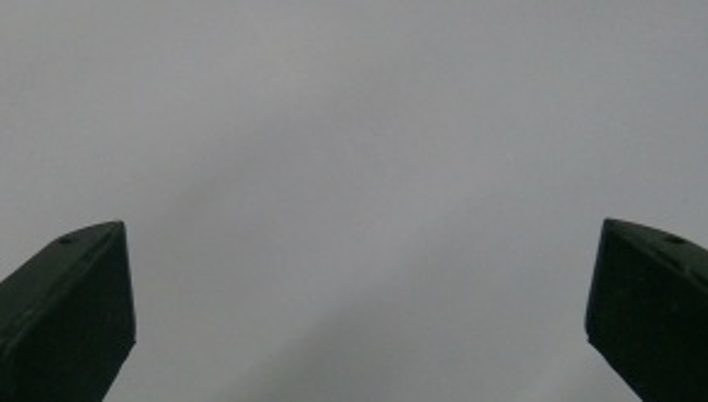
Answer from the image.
### How far off is the point at (453, 47) from whoever took this picture? Use a full sentence.
The camera's distance to the point at (453, 47) comes out to 0.206 m.

### Tell me if the point at (517, 201) is farther away than the point at (468, 59). Answer yes or no.
no

### quick q: the point at (205, 15) under 0.1 m from the cam? Answer yes or no.
no

### Tell me how far into the scene the point at (139, 191) sits, measured from the camera. Tell me briefly.
The point at (139, 191) sits 0.178 m from the camera.

### Please report the distance between the lens and the point at (672, 18). Use a full sentence.
From the lens, the point at (672, 18) is about 0.209 m away.

### How far are the point at (139, 191) and the point at (205, 15) from each other? Use a full sentence.
The actual distance between the point at (139, 191) and the point at (205, 15) is close to 0.089 m.

